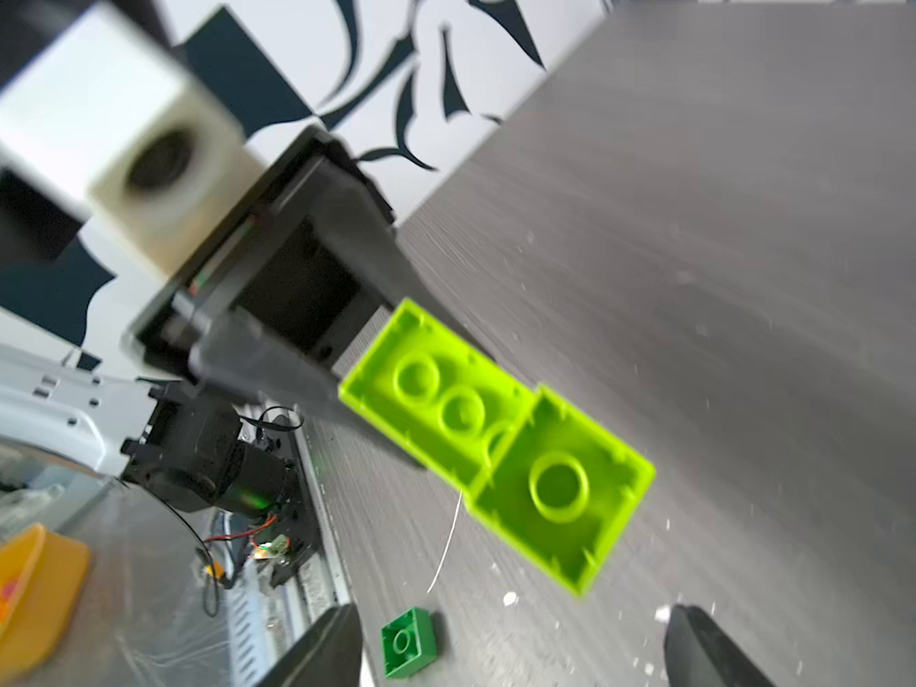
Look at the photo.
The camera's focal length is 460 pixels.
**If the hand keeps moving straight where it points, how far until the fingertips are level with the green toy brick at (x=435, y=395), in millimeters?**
About 51 mm.

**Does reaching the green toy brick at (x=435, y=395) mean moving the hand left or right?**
Left.

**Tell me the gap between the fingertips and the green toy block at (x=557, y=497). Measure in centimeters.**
About 3.2 cm.

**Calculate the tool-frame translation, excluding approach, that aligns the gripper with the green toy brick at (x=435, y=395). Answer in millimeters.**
26 mm to the left, then 22 mm up.

